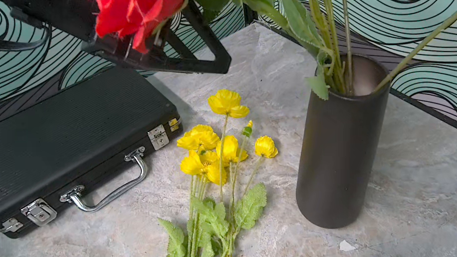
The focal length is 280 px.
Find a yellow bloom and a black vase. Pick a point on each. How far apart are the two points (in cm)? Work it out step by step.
Yellow bloom: pixel (224, 102), depth ≈ 46.1 cm
Black vase: pixel (344, 120), depth ≈ 27.4 cm
Difference in the image plane ≈ 15.2 cm
Depth difference = 46.1 - 27.4 = 18.7 cm
Straight-line distance = √(difference in the image plane² + depth difference²) = √(15.2² + 18.7²) = 24.1 cm
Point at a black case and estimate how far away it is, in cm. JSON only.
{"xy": [61, 144], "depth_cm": 44.2}
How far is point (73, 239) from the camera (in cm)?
41.6
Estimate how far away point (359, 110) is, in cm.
26.4
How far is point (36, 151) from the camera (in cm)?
43.6
